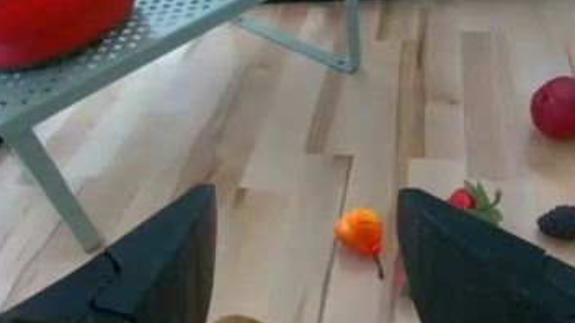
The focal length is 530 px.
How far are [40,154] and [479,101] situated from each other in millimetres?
358

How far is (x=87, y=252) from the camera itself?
0.404 metres

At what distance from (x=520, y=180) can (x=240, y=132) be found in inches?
9.20

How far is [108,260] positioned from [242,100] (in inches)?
18.06

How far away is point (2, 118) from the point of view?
311 mm

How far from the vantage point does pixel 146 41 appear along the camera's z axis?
35.8cm

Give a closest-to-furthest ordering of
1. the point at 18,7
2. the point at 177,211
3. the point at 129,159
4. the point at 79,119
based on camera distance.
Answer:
the point at 177,211
the point at 18,7
the point at 129,159
the point at 79,119

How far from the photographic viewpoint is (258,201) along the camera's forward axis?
419 mm

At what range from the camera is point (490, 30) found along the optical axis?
21.70 inches

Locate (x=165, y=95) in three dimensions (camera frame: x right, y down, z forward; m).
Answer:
(-0.129, -0.070, 0.550)

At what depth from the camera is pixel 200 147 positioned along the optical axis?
480mm

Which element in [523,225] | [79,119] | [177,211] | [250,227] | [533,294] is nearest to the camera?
[533,294]

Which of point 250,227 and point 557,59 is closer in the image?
point 250,227

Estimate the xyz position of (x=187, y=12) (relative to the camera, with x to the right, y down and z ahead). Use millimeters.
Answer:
(-75, -111, 380)

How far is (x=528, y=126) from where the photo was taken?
438 millimetres

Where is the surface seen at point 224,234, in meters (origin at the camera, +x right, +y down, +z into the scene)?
(-0.048, 0.054, 0.400)

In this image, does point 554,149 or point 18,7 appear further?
point 554,149

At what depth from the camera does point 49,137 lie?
0.525 metres

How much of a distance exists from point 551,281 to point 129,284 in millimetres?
53

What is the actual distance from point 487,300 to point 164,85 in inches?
20.62

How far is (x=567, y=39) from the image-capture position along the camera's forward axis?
0.519 meters

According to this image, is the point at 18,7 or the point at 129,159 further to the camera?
the point at 129,159

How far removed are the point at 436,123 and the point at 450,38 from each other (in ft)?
0.454
